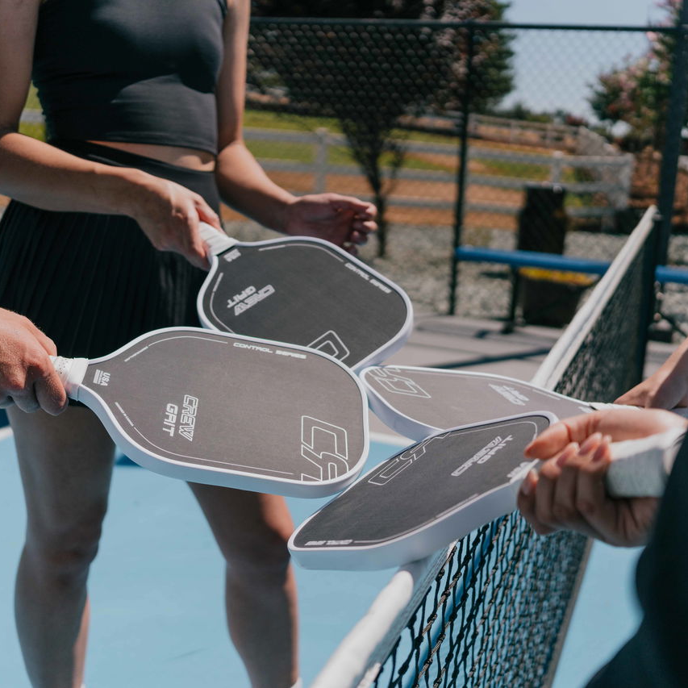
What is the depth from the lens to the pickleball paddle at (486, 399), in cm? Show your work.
Opposite edges: (366, 394), (593, 409)
True span across the line of sight ~ 34.6 cm
Apparent span = sqrt((593 - 366)**2 + (409 - 394)**2) = 227 px
Focal length ~ 890 px
Distance from the camera = focal length * true span / apparent span = 890 * 34.6 / 227 = 135.7 cm
